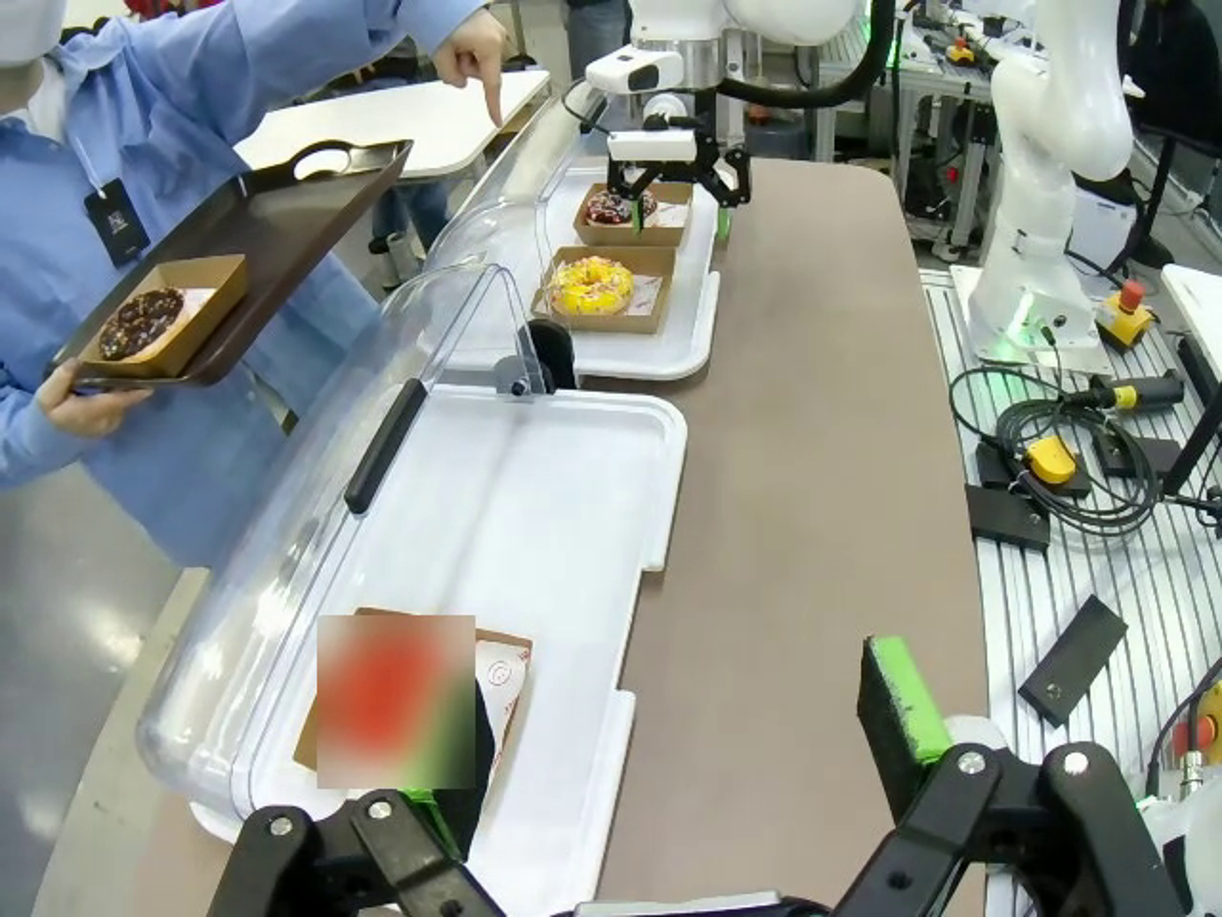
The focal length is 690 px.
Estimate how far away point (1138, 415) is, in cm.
76.2
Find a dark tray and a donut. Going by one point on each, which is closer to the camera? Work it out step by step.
Dark tray: at (239, 214), depth ≈ 56.7 cm
Donut: at (592, 285), depth ≈ 73.1 cm
Comparison: 56.7 < 73.1
Answer: dark tray
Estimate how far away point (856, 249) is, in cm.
80.8
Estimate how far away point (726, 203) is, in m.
0.655
